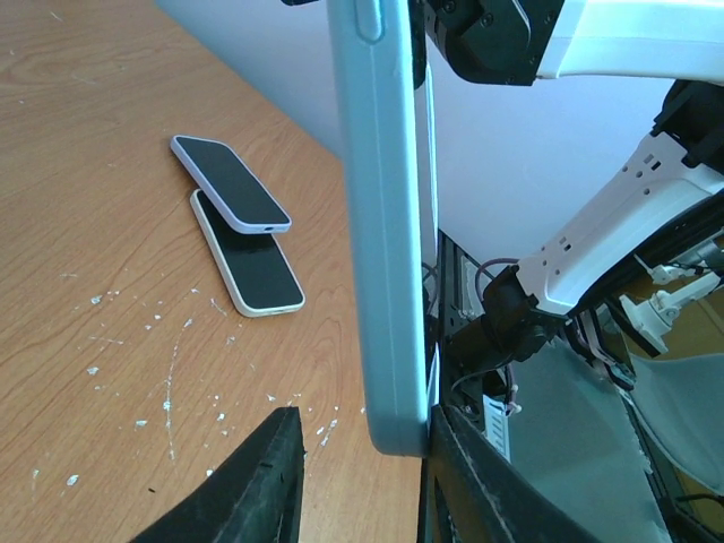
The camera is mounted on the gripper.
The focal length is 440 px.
The distance from the camera to pixel 86,324 exceeds that to pixel 352,68 by 229 mm.
The camera is separated from pixel 595,115 by 676 mm.
Seen from the camera, pixel 74,53 lies at a depth of 465 mm.
The photo places pixel 510,434 at a depth of 564 mm.
The range from the camera to pixel 37,477 is 234 mm.
The z-distance from the camera to pixel 681,355 is 1253 mm.
